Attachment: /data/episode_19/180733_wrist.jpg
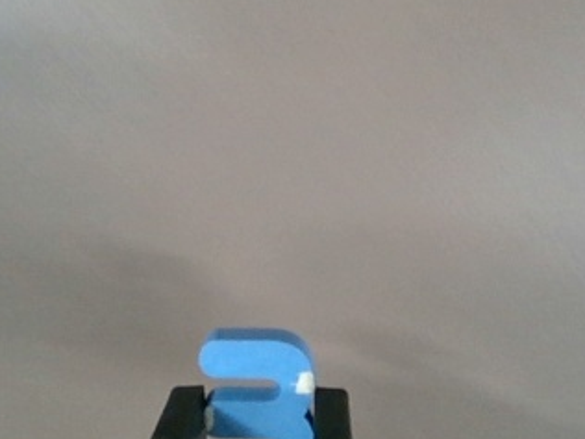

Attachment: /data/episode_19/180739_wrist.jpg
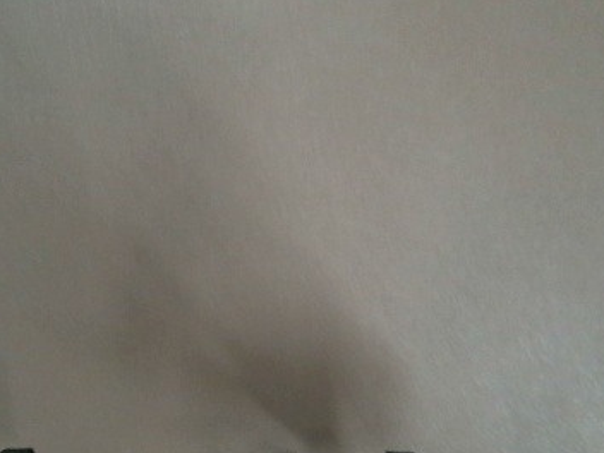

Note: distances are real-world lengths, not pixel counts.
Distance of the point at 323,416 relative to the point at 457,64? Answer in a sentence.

The actual distance between the point at 457,64 and the point at 323,416 is close to 94 mm.

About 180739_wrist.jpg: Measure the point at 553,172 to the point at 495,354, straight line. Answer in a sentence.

A string stretched from the point at 553,172 to the point at 495,354 would measure 47 mm.

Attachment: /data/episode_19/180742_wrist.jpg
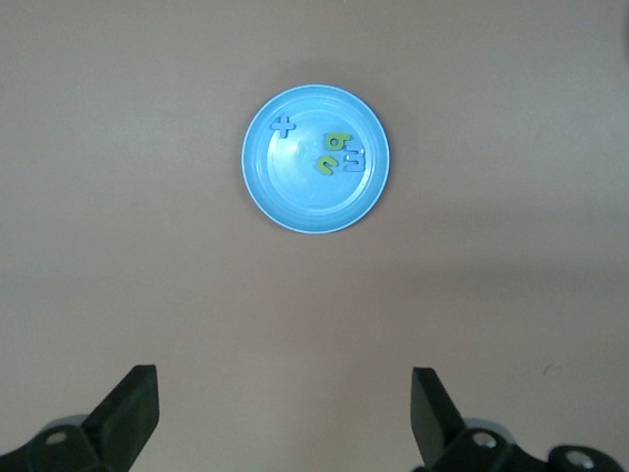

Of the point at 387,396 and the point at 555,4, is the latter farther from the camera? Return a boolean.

false

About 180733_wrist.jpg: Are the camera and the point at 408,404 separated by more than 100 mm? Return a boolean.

true

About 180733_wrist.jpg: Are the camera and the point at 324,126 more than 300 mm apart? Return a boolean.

false

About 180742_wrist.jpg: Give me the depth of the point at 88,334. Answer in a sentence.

In camera coordinates, the point at 88,334 has a depth of 660 mm.

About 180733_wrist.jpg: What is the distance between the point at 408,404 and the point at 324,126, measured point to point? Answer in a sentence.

The estimated distance from the point at 324,126 to the point at 408,404 is 91 mm.

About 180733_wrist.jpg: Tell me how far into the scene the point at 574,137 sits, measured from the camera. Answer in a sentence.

Relative to the camera, the point at 574,137 sits at a depth of 218 mm.

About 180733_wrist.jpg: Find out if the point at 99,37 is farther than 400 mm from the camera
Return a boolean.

false

